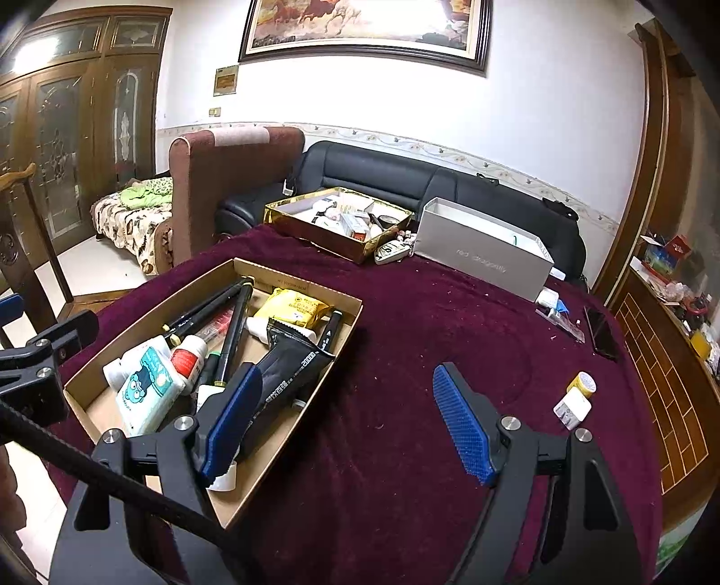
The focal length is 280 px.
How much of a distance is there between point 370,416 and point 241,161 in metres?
1.501

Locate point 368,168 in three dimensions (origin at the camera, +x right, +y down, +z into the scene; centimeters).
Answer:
(13.1, -73.8, 148.3)

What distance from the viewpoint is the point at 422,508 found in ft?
0.570

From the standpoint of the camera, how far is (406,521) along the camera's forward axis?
164 mm

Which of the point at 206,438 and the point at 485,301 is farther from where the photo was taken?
the point at 485,301

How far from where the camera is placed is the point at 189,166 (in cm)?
104.8

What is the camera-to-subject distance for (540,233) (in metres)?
1.247

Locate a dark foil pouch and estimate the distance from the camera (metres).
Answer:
[288, 374], 0.227 metres

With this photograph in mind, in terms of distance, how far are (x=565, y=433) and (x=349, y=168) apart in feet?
5.255

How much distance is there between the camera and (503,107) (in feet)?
3.864

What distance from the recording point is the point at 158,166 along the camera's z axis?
2.509 meters

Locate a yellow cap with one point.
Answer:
(581, 384)

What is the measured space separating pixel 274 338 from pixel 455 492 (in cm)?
22.2

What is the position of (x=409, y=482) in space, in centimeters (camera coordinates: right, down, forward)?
(5.4, 15.9, 19.5)

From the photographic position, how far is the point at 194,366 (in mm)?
225

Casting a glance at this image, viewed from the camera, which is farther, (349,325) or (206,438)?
(349,325)

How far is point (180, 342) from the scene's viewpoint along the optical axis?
9.73 inches

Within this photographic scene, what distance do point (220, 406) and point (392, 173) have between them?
1.580 meters

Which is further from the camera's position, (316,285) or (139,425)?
(316,285)

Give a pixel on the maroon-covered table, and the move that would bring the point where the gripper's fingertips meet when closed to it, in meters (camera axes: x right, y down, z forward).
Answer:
[405,324], offset (0.081, 0.002, 0.245)
